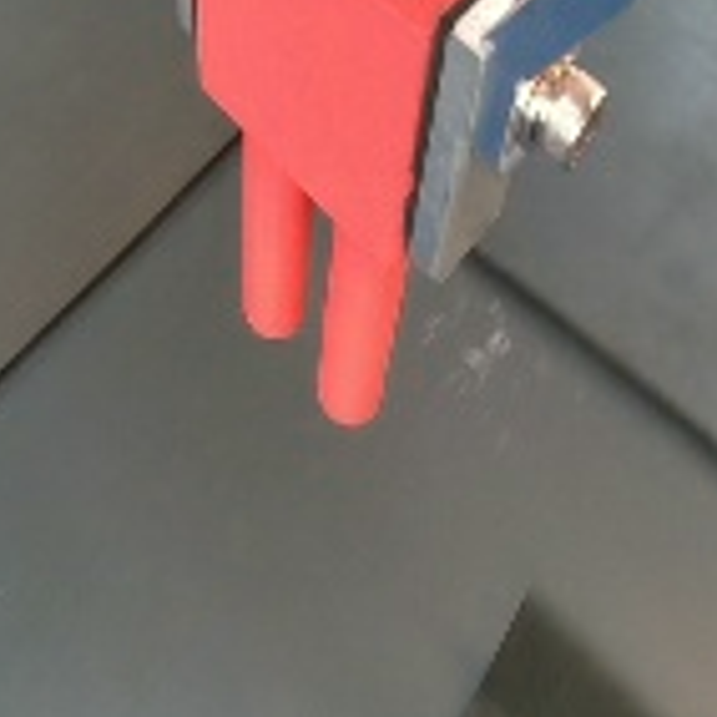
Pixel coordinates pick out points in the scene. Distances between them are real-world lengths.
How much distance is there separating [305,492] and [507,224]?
154 mm

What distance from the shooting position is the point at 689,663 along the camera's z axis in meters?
0.364

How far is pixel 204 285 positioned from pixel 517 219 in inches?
6.77

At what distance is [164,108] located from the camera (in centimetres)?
44.0

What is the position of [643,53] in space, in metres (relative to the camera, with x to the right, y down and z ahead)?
(0.142, -0.115, 0.401)

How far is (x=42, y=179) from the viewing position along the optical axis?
400mm

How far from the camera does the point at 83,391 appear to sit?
0.400 m

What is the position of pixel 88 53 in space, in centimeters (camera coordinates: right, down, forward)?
(-14.7, -12.5, 40.9)

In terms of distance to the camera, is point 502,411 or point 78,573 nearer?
point 78,573

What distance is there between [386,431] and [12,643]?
0.189 metres

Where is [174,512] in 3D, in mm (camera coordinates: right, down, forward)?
(-88, 55, 377)

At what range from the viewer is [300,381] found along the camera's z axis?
0.411 meters

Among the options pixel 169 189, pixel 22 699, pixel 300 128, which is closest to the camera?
pixel 300 128

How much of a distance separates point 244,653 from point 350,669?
46mm

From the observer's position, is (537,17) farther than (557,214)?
No

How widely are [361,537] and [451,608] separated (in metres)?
0.047

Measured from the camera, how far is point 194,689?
1.129ft

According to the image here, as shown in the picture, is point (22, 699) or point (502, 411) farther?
point (502, 411)

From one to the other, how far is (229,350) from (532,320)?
16.2 centimetres

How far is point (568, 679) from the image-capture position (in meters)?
0.327

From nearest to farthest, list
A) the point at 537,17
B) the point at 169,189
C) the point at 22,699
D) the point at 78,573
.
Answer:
the point at 537,17, the point at 22,699, the point at 78,573, the point at 169,189

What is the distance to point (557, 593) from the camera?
373 millimetres

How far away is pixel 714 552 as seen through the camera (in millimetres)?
386
